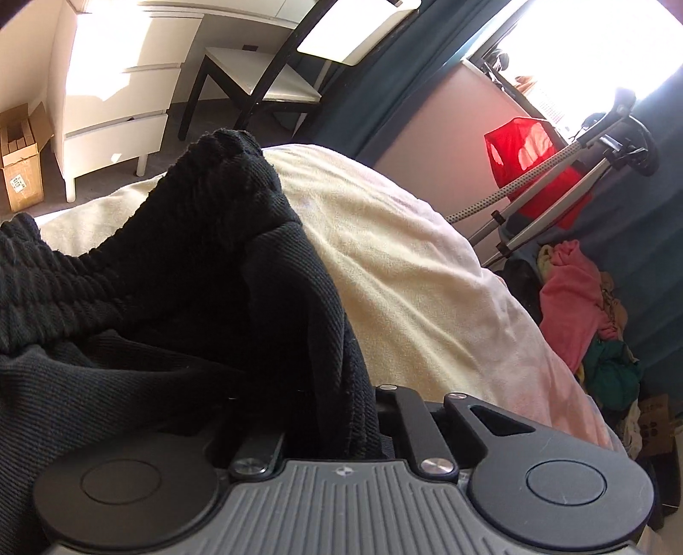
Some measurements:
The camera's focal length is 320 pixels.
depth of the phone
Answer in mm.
Can't see any phone
Locate a chair and estimate the distance from the camera (mm).
x=260, y=81, 828 mm
Give a pixel on a white dresser, and its distance along the optical axis in mm.
x=115, y=94, 574 mm
Ranking point x=217, y=93 and point x=576, y=504 by distance from the camera, which comes out farther?
Point x=217, y=93
What's the difference between how far point x=566, y=131 is and how far the red bag at x=529, y=162 is from the camera in mm?
211 mm
